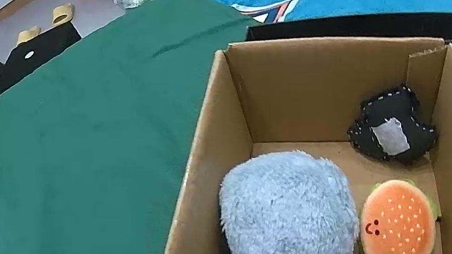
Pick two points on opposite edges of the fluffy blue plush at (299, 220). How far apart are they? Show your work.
Physical span ≈ 6.5 cm
Opposite edges: (224, 231), (356, 213)
Span in the image = √((356 − 224)² + (231 − 213)²) = 133 px
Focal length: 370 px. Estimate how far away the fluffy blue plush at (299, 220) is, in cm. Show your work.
Depth = focal length × physical span ÷ span in the image = 370 × 6.5 ÷ 133 = 18.1 cm
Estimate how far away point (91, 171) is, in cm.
35.7
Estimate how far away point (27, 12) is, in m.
2.006
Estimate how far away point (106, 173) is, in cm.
34.9
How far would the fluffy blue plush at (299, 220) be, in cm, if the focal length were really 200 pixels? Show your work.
Depth = focal length × physical span ÷ span in the image = 200 × 6.5 ÷ 133 = 9.8 cm
